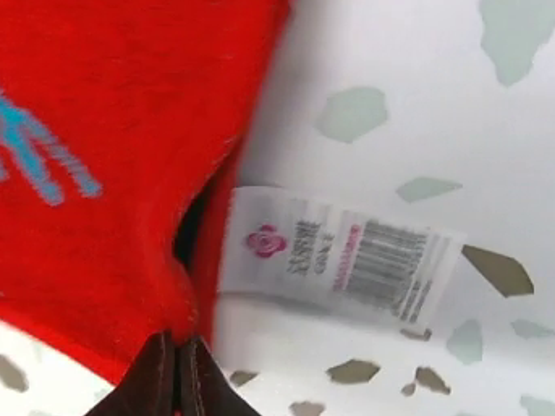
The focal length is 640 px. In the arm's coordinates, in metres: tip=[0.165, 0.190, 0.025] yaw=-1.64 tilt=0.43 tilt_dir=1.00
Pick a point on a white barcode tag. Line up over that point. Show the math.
White barcode tag: pixel (295, 246)
Spot straight below the gripper: (202, 308)
Offset right in the picture: about 0.021 m
Offset up in the picture: about 0.020 m
Picture right, in the arm's axes = (cos(yaw), sin(yaw)) = (cos(-1.64), sin(-1.64)) = (-0.069, -0.998)
Picture up, in the arm's axes = (-sin(yaw), cos(yaw)) = (0.998, -0.069)
Move = offset right * picture right + offset up * picture up = 0.021 * (-0.069, -0.998) + 0.020 * (0.998, -0.069) = (0.019, -0.022) m
Goal = tip + move = (0.165, 0.190) + (0.019, -0.022) = (0.184, 0.168) m
Distance to move = sqrt(0.019^2 + (-0.022)^2) = 0.029 m
Lined up already (within 0.02 m)? 0.029 >= 0.02, so no
